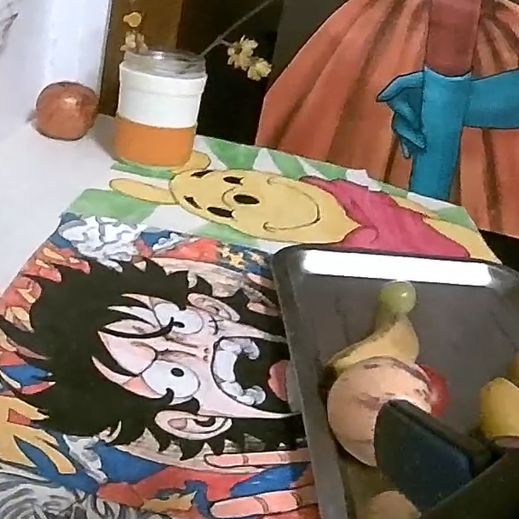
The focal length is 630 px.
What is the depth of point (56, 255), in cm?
41.4
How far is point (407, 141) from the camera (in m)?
0.866
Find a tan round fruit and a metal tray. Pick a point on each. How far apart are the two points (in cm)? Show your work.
Tan round fruit: at (377, 382), depth ≈ 26.0 cm
Metal tray: at (476, 313), depth ≈ 41.4 cm
Offset across the image ≈ 12.9 cm
Depth offset = 41.4 − 26.0 = 15.4 cm
Total distance = √(offset across the image² + depth offset²) = √(12.9² + 15.4²) = 20.1 cm
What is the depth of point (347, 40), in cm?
82.7
